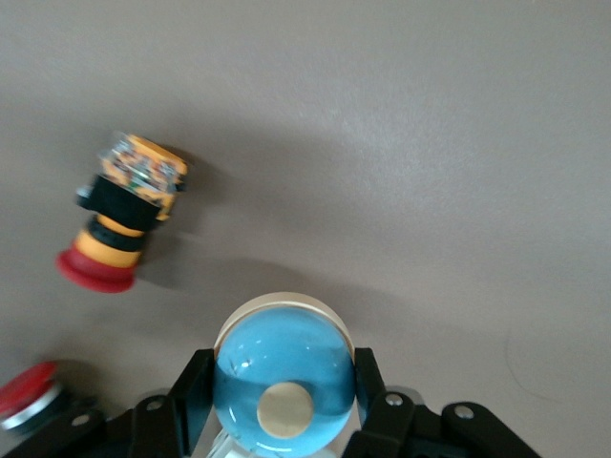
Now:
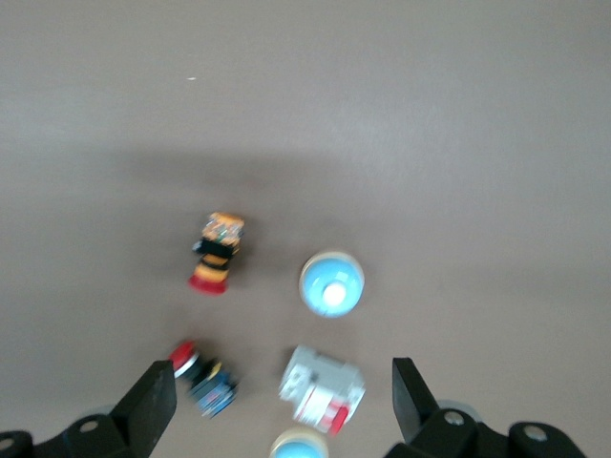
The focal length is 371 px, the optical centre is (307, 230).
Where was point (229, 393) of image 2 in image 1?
out of view
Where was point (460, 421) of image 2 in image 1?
on the gripper
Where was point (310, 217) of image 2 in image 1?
[313, 185]
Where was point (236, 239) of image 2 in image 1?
[166, 195]
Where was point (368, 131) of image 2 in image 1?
[450, 50]
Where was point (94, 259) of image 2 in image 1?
out of view
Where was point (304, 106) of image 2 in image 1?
out of view
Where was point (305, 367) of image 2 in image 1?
[249, 455]
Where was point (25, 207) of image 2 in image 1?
out of view
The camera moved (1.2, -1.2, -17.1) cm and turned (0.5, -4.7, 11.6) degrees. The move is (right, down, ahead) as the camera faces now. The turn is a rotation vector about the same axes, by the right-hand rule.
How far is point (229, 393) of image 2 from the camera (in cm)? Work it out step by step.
Match in image 1: out of view, so can't triangulate
Estimated depth ≈ 39.3 cm
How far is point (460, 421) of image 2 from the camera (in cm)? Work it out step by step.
Match in image 1: it moves with the camera, so can't triangulate
Estimated depth ≈ 10.2 cm
